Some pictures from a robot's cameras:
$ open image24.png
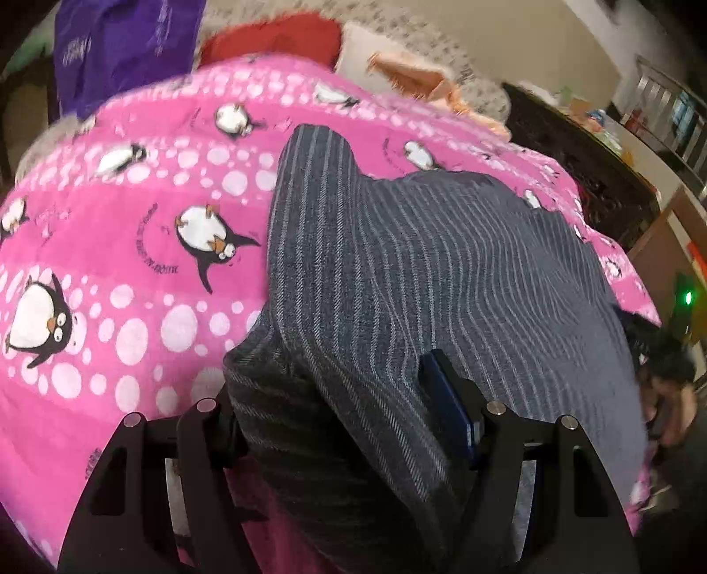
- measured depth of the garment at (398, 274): 13.1cm.
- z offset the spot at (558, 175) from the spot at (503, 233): 37.5cm.
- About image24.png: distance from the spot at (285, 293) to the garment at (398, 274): 5.5cm.
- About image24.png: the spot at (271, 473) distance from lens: 7.2cm.
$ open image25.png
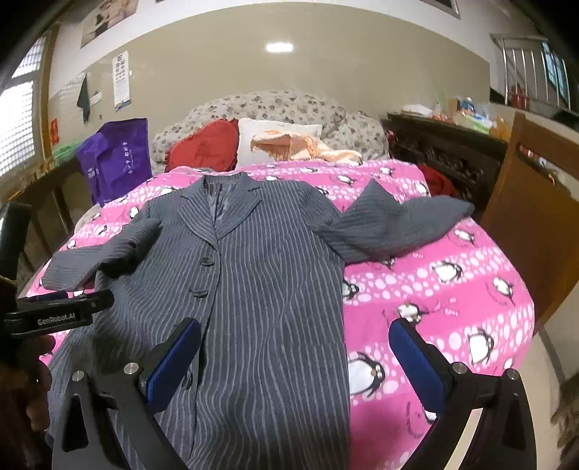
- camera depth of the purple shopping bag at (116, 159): 61.5cm.
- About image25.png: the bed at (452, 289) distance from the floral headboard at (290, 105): 111.9cm.
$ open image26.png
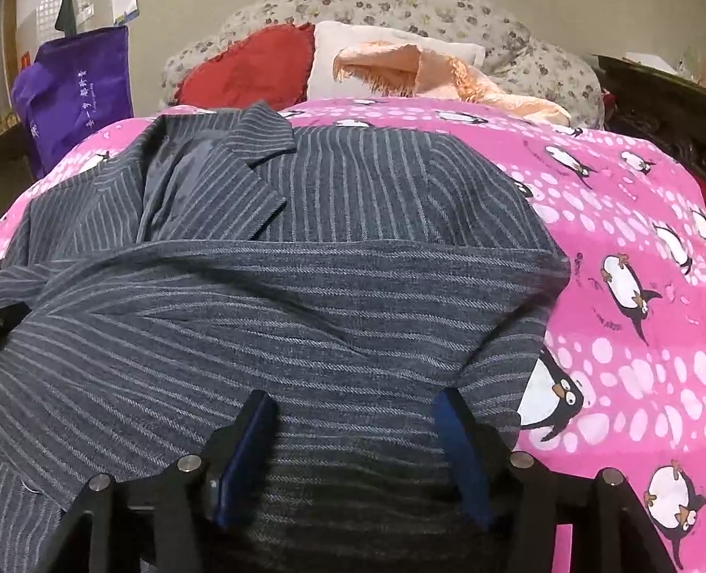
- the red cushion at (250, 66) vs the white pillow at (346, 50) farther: The red cushion.
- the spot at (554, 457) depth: 10.1cm.
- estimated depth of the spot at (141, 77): 80.9cm.
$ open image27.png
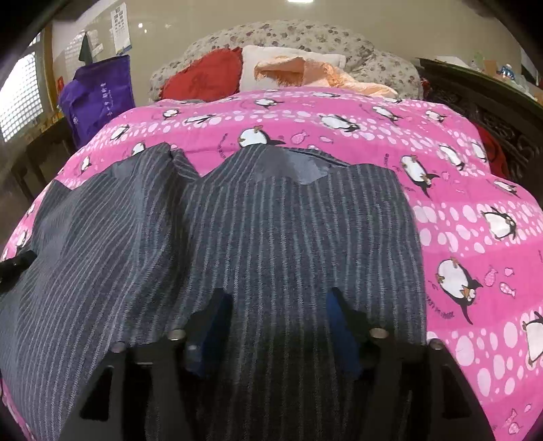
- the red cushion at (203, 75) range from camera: 61.6cm.
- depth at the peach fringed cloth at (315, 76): 49.8cm.
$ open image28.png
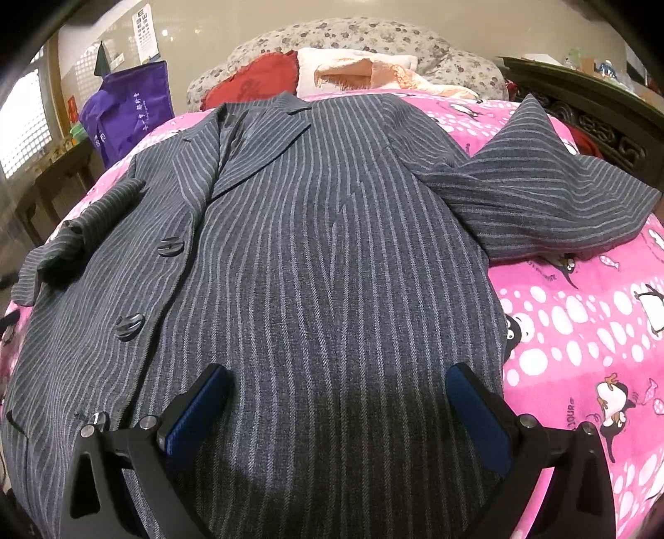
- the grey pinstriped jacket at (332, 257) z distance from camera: 14.3cm.
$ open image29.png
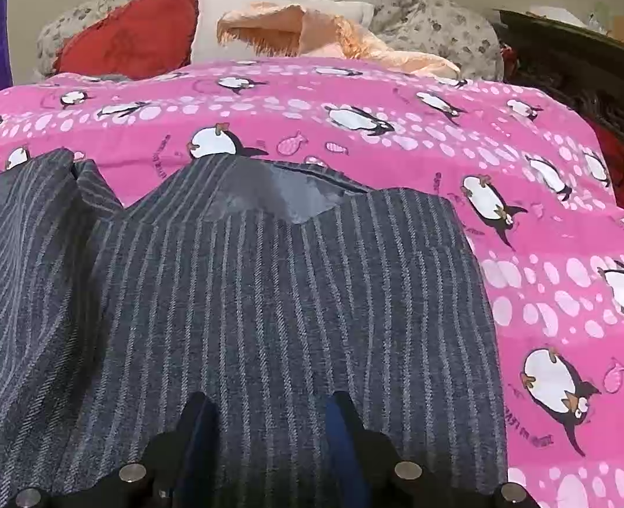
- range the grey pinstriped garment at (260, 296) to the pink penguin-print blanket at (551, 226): 22.6cm.
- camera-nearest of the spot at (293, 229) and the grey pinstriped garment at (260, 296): The grey pinstriped garment at (260, 296).
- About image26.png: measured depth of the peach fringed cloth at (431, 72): 50.1cm.
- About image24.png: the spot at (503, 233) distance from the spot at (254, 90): 26.8cm.
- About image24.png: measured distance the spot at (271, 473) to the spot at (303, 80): 33.5cm.
